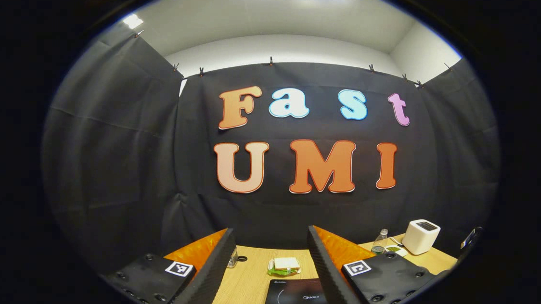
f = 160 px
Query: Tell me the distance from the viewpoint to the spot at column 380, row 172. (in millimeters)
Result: Around 734 millimeters.
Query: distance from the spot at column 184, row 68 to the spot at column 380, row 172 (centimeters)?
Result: Around 183.5 centimeters.
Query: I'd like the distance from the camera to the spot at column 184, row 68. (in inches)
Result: The depth is 42.9 inches.
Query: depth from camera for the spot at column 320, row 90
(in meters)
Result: It's roughly 0.853 meters from the lens.
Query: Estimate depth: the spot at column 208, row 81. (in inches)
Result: Somewhere near 38.1 inches.
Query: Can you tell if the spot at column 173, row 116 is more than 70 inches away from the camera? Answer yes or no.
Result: no
